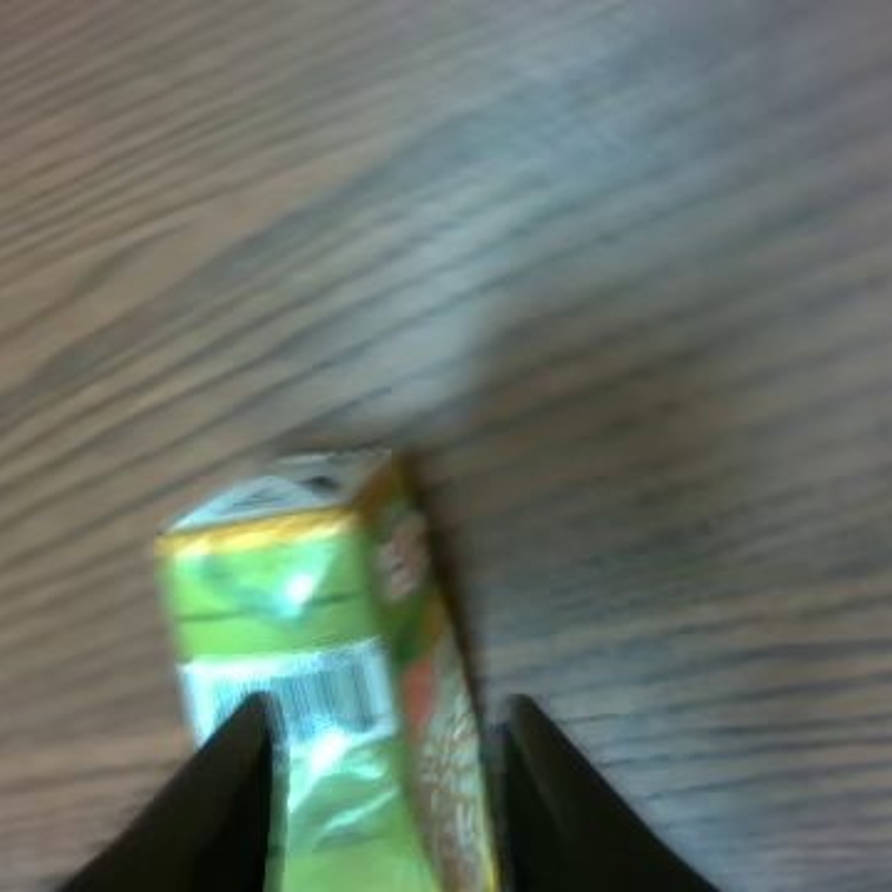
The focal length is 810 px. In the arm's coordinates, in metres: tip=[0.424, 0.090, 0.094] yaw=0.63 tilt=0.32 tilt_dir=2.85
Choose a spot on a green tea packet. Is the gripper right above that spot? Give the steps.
Green tea packet: at (306, 608)
Going straight down, the gripper lands at: (468, 522)
Gap right in the image ≈ -0.021 m
Gap up in the image ≈ 0.000 m
Image right, in the arm's axes = (cos(yaw), sin(yaw)) = (cos(0.63), sin(0.63)) = (0.808, 0.589)
Image up, in the arm's axes = (-sin(yaw), cos(yaw)) = (-0.589, 0.808)
Move = gap right × image right + gap up × image up = -0.021 × (0.808, 0.589) + 0.000 × (-0.589, 0.808) = (-0.017, -0.012) m
Goal = tip + move = (0.424, 0.090) + (-0.017, -0.012) = (0.407, 0.078) m
Distance to move = √((-0.017)² + (-0.012)²) = 0.021 m
Lined up (within 0.02 m)? 0.021 ≥ 0.02, so no
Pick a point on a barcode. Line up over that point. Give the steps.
Barcode: at (328, 685)
Going straight down, the gripper lands at: (468, 522)
Gap right in the image ≈ -0.017 m
Gap up in the image ≈ -0.013 m
Image right, in the arm's axes = (cos(yaw), sin(yaw)) = (cos(0.63), sin(0.63)) = (0.808, 0.589)
Image up, in the arm's axes = (-sin(yaw), cos(yaw)) = (-0.589, 0.808)
Move = gap right × image right + gap up × image up = -0.017 × (0.808, 0.589) + (-0.013) × (-0.589, 0.808) = (-0.006, -0.021) m
Goal = tip + move = (0.424, 0.090) + (-0.006, -0.021) = (0.418, 0.069) m
Distance to move = √((-0.006)² + (-0.021)²) = 0.022 m
Lined up to begin with (within 0.02 m)? 0.022 ≥ 0.02, so no
